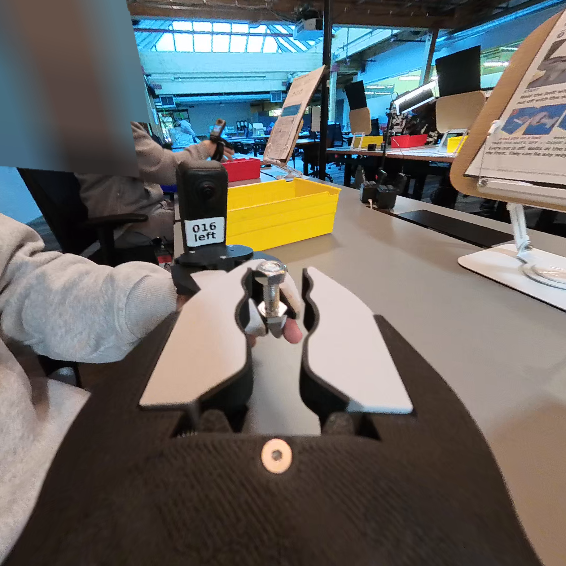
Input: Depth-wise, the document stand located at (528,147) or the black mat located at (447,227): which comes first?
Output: The document stand.
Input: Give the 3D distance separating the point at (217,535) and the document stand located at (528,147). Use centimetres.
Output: 49.3 cm.
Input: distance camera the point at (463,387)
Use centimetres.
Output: 24.5 cm.
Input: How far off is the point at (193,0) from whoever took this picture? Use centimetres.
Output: 448.4 cm.
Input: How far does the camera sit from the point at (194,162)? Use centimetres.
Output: 22.2 cm.
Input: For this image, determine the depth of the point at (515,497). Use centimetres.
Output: 17.3 cm.
